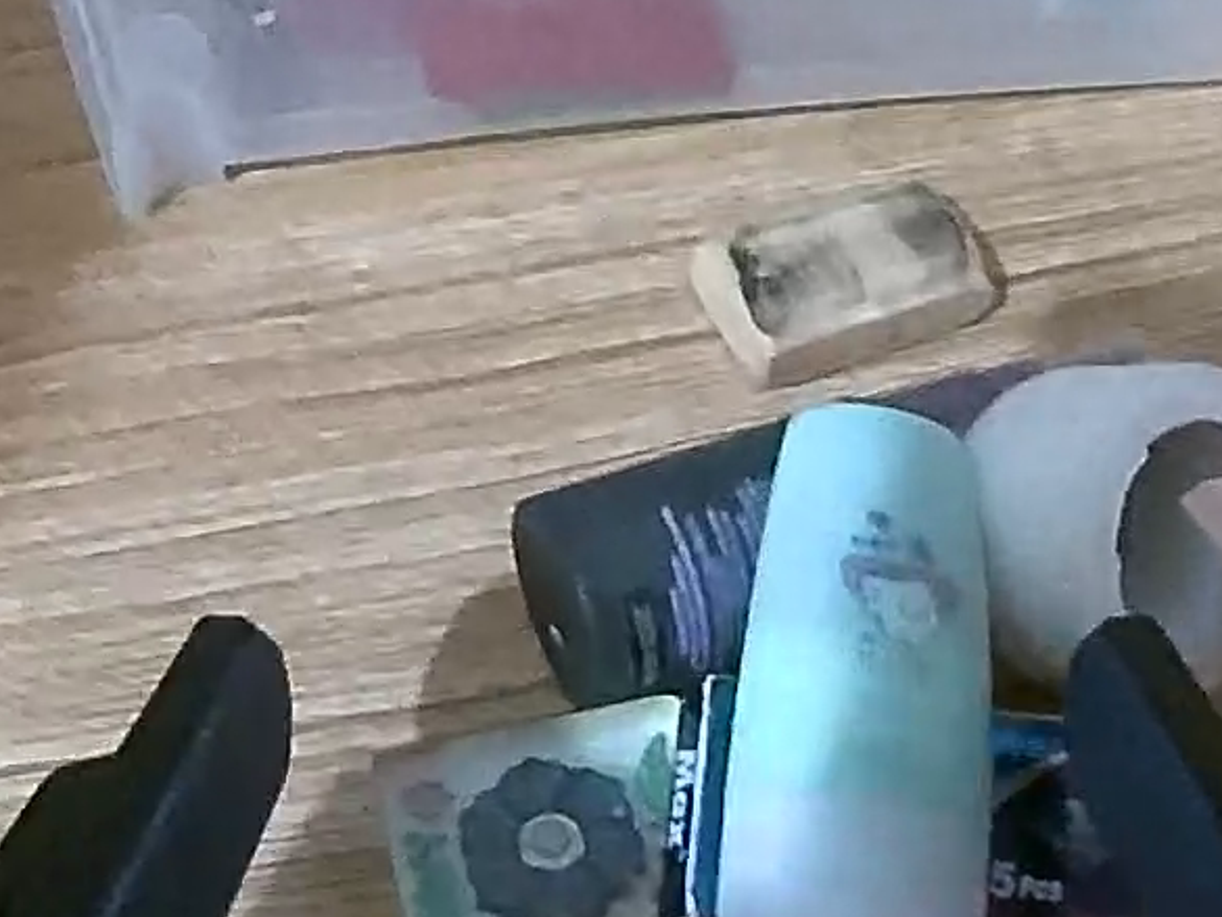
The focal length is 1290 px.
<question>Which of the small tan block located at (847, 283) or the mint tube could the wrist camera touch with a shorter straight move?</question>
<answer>The mint tube</answer>
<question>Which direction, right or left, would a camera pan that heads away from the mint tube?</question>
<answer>Left</answer>
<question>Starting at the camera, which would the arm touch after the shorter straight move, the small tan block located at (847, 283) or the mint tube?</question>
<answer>The mint tube</answer>
